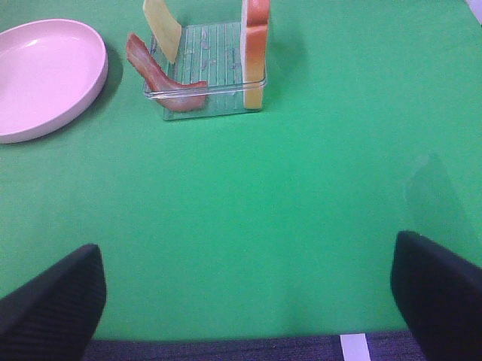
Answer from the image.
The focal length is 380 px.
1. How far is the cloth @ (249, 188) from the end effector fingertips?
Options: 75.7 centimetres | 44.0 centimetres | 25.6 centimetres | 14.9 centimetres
25.6 centimetres
